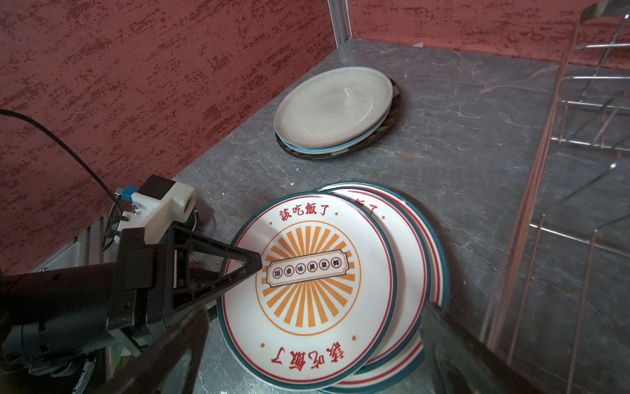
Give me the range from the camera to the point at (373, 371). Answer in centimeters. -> The camera is 17.7 cm from the point at (373, 371).
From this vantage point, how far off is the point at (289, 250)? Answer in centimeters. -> Around 25.6 cm.
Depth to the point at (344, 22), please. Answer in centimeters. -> It's about 60.5 cm away.
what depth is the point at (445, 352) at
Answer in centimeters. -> The depth is 7.7 cm.
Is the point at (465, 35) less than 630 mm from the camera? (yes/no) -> Yes
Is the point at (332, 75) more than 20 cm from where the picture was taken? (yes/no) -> Yes
